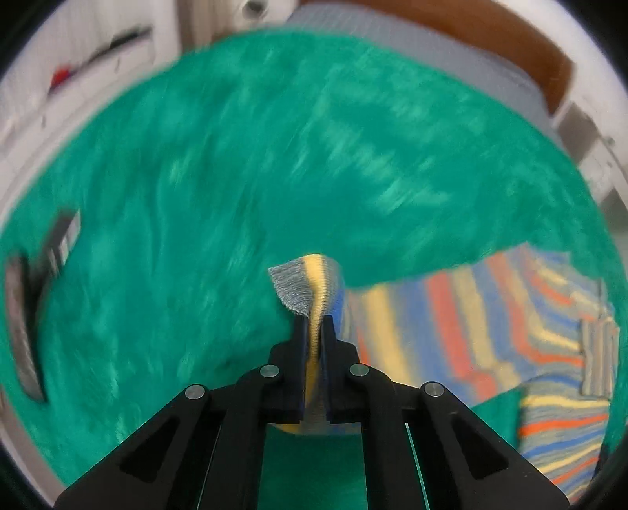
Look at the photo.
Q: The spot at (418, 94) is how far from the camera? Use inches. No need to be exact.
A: Approx. 13 inches.
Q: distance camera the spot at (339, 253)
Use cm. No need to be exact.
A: Approx. 16 centimetres.
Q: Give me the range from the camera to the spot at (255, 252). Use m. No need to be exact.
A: Approx. 0.16 metres.
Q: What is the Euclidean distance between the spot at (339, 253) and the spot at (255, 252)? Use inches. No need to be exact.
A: Approx. 2 inches.
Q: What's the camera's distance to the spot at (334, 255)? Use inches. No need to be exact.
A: Approx. 6 inches.
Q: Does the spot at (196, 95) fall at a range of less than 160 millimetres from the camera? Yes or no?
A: No.
